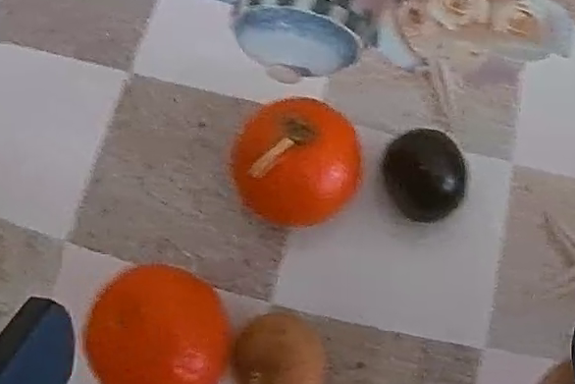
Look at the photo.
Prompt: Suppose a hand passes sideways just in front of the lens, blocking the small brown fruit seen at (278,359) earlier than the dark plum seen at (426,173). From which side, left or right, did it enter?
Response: left

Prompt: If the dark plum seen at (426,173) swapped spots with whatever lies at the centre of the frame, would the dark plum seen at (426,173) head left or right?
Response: left

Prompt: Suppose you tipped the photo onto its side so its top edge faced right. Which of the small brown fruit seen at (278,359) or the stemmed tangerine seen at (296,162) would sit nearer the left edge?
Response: the small brown fruit

